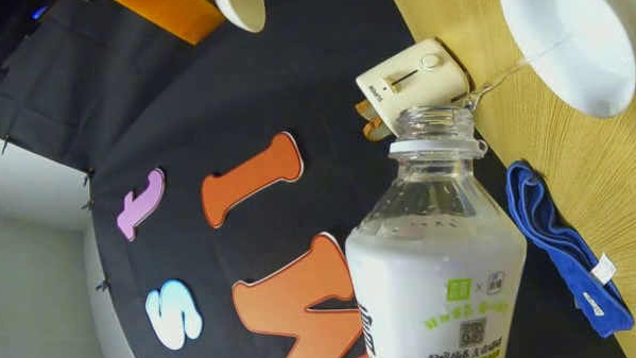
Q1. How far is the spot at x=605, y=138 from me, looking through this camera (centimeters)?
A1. 17.5

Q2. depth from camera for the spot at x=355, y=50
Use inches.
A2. 26.3

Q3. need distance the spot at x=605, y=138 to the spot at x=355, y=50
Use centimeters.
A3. 57.4

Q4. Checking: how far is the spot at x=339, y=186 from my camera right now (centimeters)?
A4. 64.0

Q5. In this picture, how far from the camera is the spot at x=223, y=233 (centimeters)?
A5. 72.7

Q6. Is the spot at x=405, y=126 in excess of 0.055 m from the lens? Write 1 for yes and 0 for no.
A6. 1

